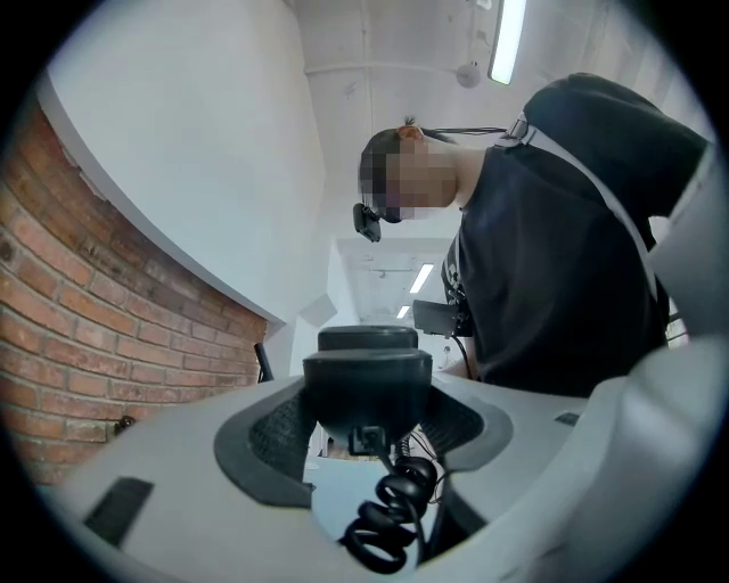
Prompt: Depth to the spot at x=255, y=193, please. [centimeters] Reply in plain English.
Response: The distance between the lens and the spot at x=255, y=193 is 58.9 cm.

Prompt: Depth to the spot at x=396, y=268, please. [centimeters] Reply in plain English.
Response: The distance between the lens and the spot at x=396, y=268 is 324.9 cm.

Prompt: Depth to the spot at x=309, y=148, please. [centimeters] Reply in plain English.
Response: The distance between the lens and the spot at x=309, y=148 is 114.6 cm.

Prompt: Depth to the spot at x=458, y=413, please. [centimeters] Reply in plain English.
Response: The distance between the lens and the spot at x=458, y=413 is 6.6 cm.

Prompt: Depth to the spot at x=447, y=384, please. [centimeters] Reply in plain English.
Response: The distance between the lens and the spot at x=447, y=384 is 8.3 cm.

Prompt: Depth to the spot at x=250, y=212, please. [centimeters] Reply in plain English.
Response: The distance between the lens and the spot at x=250, y=212 is 57.2 cm.

